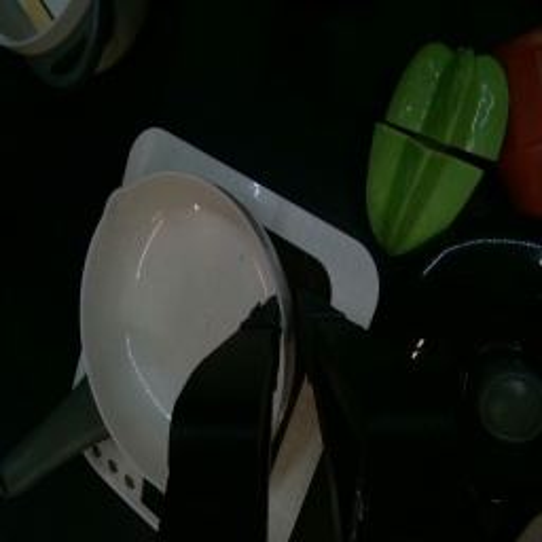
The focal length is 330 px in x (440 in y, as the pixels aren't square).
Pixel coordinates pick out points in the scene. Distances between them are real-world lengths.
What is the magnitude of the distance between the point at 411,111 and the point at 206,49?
0.429 ft

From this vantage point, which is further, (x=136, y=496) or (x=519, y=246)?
(x=136, y=496)

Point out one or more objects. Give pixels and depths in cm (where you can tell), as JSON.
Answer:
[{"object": "green star-shaped fruit", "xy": [435, 128], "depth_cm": 14.0}, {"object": "pan", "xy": [183, 318], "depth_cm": 17.1}, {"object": "dark handle", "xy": [43, 445]}, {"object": "stove", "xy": [320, 246], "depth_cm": 16.3}]

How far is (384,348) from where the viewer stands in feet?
0.304

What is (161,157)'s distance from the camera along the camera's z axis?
191mm

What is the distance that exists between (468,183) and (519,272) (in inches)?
1.42

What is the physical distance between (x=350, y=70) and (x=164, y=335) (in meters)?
0.146

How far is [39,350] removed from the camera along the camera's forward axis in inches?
10.23

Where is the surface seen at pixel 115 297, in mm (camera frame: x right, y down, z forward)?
(-82, 11, 173)

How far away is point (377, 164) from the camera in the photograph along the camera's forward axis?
157 mm

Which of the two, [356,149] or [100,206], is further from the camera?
[100,206]

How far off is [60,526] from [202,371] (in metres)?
0.255

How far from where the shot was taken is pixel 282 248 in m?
0.170

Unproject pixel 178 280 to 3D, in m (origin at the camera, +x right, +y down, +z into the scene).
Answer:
(-0.048, 0.004, 0.170)

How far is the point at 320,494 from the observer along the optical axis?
172 millimetres

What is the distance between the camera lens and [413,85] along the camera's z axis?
146 mm

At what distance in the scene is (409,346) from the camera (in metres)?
0.158
